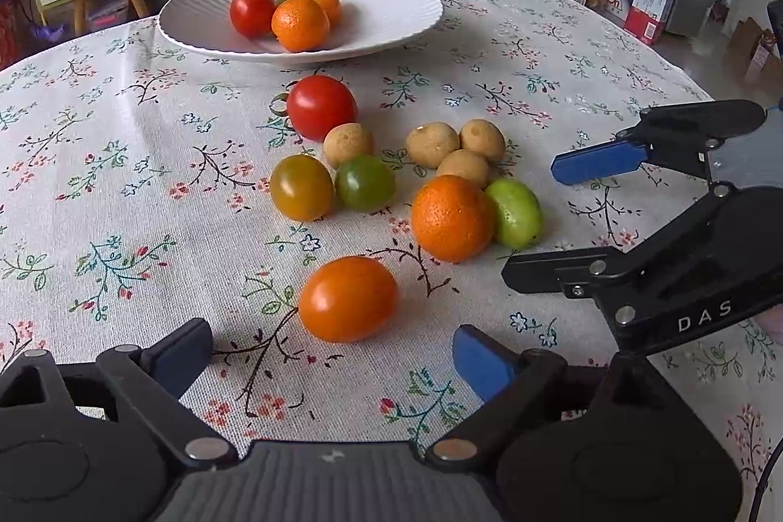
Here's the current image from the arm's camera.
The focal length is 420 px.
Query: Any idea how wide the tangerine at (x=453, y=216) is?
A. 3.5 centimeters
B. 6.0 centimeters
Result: A. 3.5 centimeters
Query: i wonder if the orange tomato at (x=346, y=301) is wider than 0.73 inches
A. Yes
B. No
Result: A. Yes
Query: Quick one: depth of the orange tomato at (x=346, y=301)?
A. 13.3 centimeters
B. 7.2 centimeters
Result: A. 13.3 centimeters
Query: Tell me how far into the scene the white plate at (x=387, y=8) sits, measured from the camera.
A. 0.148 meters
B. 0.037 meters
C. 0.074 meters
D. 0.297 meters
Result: D. 0.297 meters
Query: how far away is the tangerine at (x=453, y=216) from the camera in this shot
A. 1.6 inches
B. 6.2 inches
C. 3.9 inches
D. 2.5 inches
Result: B. 6.2 inches
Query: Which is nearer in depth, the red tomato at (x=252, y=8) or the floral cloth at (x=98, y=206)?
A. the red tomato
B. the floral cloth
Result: B. the floral cloth
